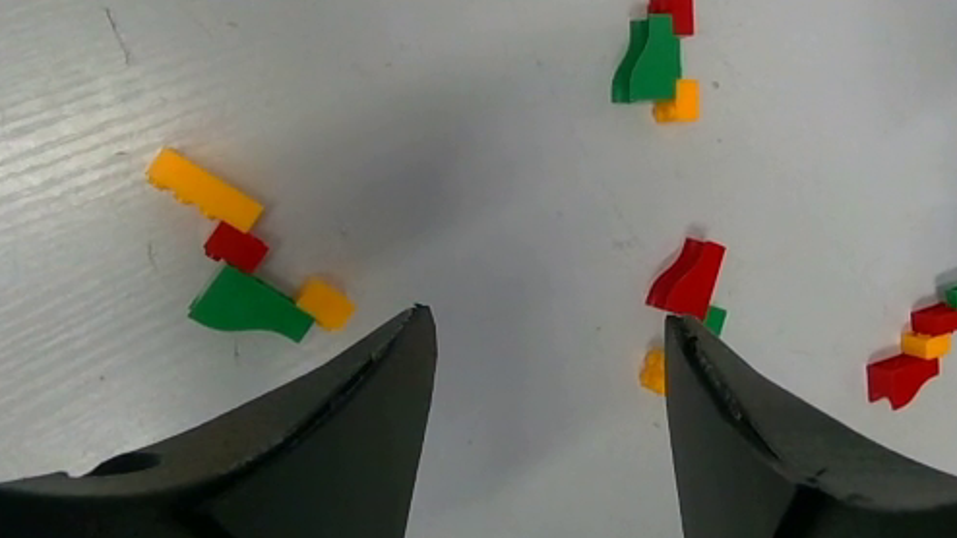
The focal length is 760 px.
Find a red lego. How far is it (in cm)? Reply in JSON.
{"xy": [227, 244], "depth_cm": 22.5}
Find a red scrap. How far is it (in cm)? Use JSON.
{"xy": [895, 378], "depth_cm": 35.5}
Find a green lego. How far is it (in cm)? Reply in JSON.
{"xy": [237, 302], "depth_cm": 22.7}
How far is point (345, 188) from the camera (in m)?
0.253
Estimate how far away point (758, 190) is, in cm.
32.7
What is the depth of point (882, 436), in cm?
37.2
